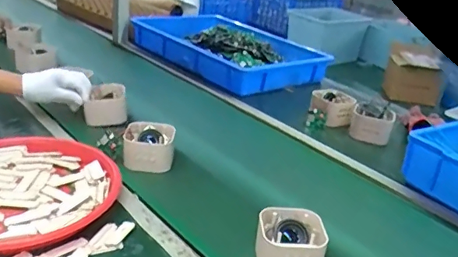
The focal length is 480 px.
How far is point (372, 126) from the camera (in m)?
1.06
